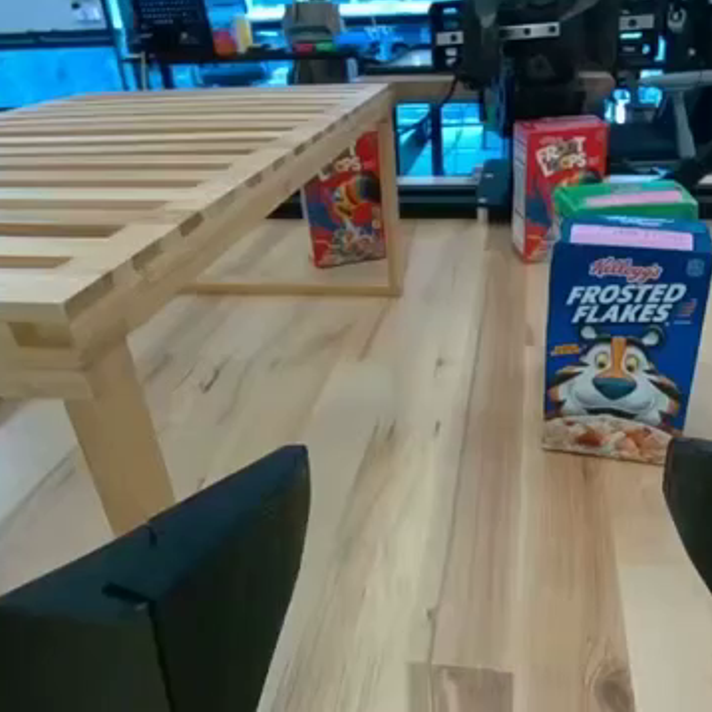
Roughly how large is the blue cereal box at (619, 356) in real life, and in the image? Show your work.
Physical size ~ 13.2 cm
Edge pixels: (605, 456), (639, 218)
Size in the image = sqrt((639 - 605)**2 + (456 - 218)**2) = 240 px
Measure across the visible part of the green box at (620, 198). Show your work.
Physical size ~ 7.7 cm
Edge pixels: (555, 197), (692, 200)
Size in the image = sqrt((692 - 555)**2 + (200 - 197)**2) = 137 px
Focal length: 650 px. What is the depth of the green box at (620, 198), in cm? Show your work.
Distance from the camera = focal length * physical size / size in the image = 650 * 7.7 / 137 = 36.5 cm
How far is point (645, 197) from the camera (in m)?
0.361
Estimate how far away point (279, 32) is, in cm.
305.0
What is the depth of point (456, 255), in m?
0.658
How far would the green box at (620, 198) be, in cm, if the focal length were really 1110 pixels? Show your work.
Distance from the camera = focal length * physical size / size in the image = 1110 * 7.7 / 137 = 62.4 cm
